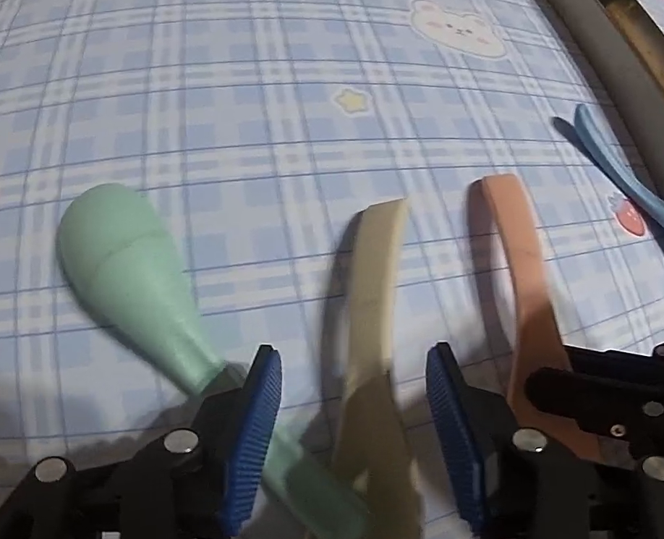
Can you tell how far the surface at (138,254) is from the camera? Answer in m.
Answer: 0.126 meters
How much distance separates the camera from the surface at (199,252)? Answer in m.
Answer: 0.152 meters
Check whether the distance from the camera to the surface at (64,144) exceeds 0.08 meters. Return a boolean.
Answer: true
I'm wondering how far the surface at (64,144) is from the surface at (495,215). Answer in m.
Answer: 0.180 meters
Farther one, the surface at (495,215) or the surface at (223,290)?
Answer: the surface at (495,215)
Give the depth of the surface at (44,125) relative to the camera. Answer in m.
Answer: 0.155 meters
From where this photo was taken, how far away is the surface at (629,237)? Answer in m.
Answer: 0.206 meters
